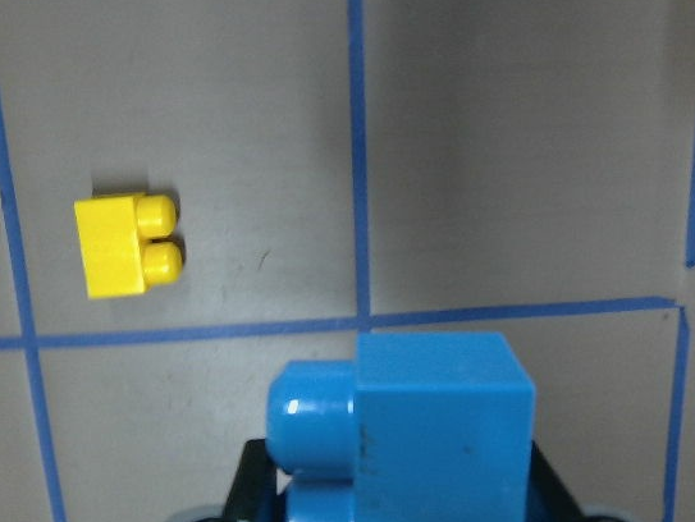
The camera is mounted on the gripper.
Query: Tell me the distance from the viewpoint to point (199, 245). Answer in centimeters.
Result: 42.6
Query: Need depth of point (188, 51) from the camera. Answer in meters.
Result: 0.398
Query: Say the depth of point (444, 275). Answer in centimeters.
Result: 43.5
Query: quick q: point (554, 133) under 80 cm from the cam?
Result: yep
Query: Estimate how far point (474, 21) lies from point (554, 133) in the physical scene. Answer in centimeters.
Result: 9.6
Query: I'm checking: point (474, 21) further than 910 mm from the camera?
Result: nope
